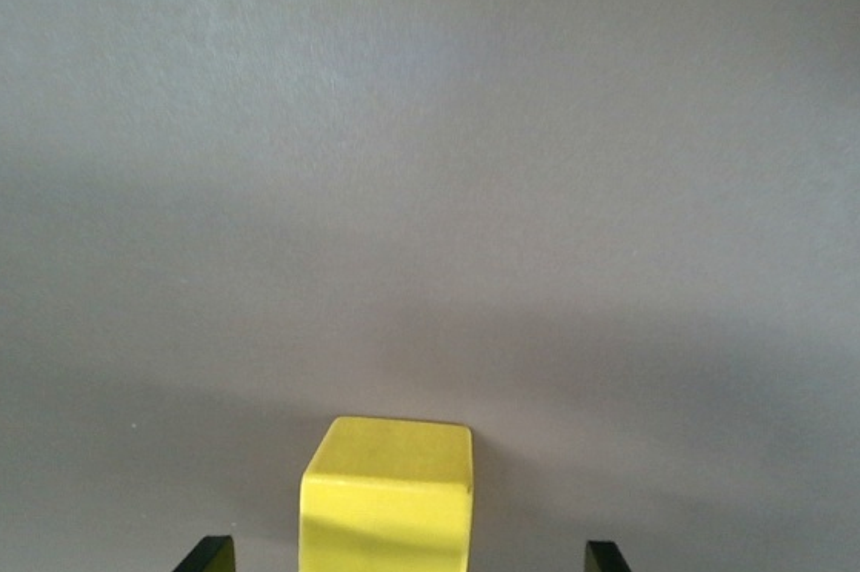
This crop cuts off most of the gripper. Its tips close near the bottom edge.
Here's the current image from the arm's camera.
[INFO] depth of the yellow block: 173 mm
